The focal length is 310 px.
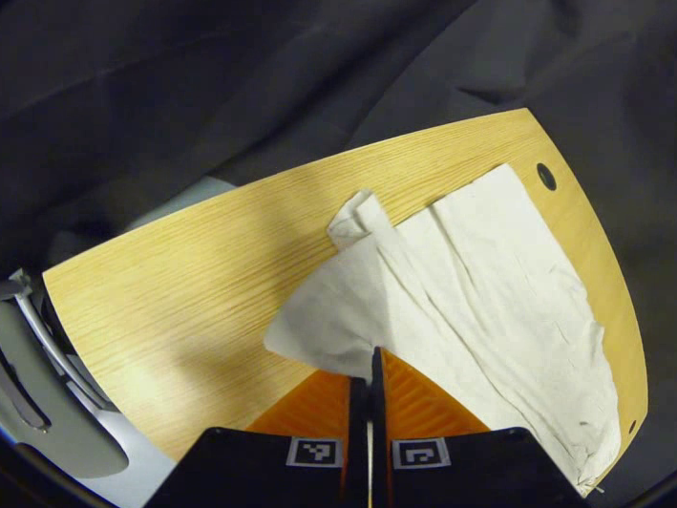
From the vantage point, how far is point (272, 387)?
202mm

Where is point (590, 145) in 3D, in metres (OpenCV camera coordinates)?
(0.486, -0.227, 0.405)

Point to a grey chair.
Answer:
(15, 373)

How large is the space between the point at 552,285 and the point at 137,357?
0.45 metres

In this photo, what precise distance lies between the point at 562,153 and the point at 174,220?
671 mm

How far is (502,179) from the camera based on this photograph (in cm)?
35.7

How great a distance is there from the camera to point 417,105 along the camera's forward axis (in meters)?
0.49

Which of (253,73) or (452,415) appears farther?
(253,73)

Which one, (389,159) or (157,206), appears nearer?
(389,159)

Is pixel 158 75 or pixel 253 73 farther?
pixel 253 73

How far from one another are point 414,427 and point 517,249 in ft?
1.06

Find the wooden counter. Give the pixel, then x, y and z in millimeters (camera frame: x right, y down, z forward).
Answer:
(188, 298), at (-105, 37, 195)

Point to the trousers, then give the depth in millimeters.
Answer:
(483, 288), 298 millimeters

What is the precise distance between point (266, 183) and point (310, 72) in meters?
0.38

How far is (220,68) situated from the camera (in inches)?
15.56

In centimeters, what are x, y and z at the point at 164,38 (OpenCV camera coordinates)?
(-26.5, -33.5, 27.8)

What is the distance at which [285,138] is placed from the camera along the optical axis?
2.236ft

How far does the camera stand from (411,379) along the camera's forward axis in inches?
4.64

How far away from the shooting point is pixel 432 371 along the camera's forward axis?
0.26 m

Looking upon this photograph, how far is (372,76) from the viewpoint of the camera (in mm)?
476
